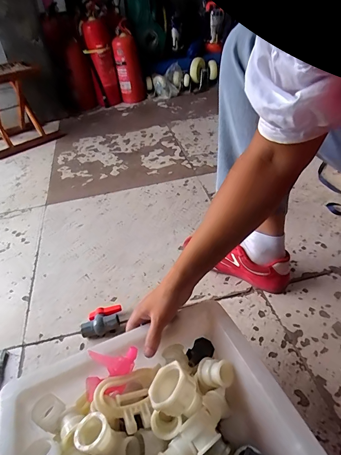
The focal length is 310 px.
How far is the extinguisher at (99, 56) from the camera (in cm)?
158.3
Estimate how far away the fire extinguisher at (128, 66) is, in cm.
160.0
